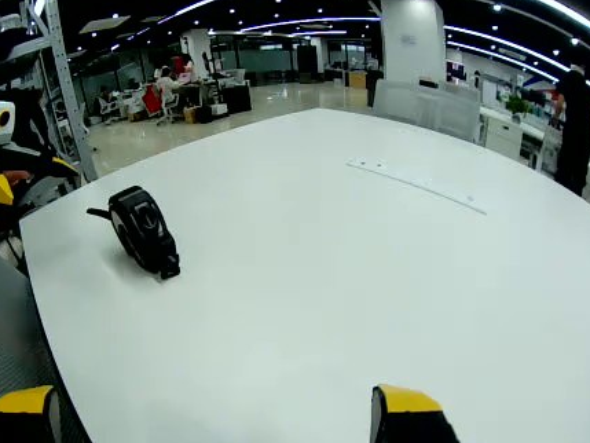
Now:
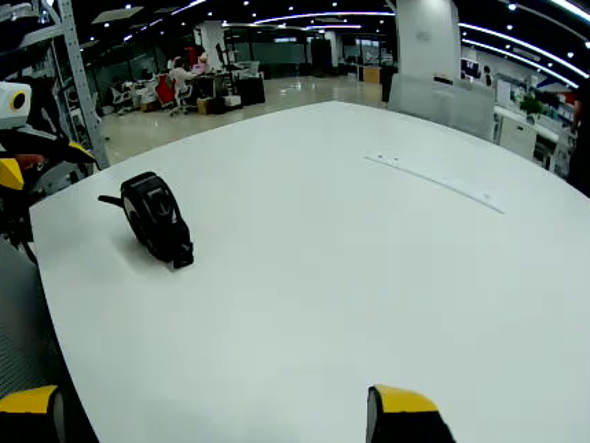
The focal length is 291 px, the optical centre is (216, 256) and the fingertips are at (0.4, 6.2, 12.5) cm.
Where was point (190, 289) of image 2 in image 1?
[179, 297]
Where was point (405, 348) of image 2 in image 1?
[393, 351]
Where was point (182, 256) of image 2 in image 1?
[169, 267]
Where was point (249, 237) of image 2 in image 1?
[235, 247]
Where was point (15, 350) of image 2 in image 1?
[11, 361]
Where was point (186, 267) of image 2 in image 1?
[173, 278]
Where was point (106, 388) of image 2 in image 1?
[100, 396]
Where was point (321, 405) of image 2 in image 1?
[313, 407]
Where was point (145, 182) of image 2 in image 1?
[131, 196]
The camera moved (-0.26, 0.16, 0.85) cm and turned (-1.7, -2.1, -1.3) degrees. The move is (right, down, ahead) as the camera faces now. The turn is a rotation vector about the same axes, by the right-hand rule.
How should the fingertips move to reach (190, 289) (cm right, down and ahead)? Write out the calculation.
Match in image 1: (179, 297)
Lens distortion: small
Without the rotation = (179, 297) rotated by (1.7, 2.1, 1.3) degrees = (189, 287)
Shift in y = 287 - 289 = -2 px, too small to triangulate
Depth: about 28.0 cm
Right of the camera = (x - centre x) * depth / focal length = (190 - 216) * 28.0 / 291 = -2.5 cm
Down from the camera = (y - centre y) * depth / focal length = (289 - 256) * 28.0 / 291 = 3.2 cm
From the fingertips = (right, down, depth) - fingertips = (-2.5, 3.2, 28.0) - (0.4, 6.2, 12.5) = (-2.9, -3.0, 15.5) cm
If I closed now, would that point be between the fingertips? no
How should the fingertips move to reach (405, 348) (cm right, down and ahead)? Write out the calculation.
Match in image 1: (393, 351)
Lens distortion: too large to triangulate
Depth: about 18.7 cm
Right of the camera: about 14.9 cm
Down from the camera: about 7.3 cm
From the fingertips = (right, down, depth) - fingertips = (14.9, 7.3, 18.7) - (0.4, 6.2, 12.5) = (14.5, 1.1, 6.2) cm
If I closed now, would that point be between the fingertips? no
